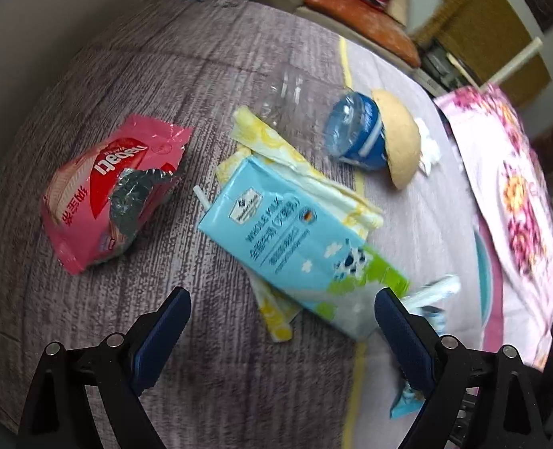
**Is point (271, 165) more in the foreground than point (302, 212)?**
No.

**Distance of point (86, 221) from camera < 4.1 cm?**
No.

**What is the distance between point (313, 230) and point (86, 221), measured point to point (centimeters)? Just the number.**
11.6

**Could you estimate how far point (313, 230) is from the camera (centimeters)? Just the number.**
12.5

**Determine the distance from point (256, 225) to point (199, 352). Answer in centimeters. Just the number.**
8.5

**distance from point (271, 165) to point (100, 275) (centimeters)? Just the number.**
12.8

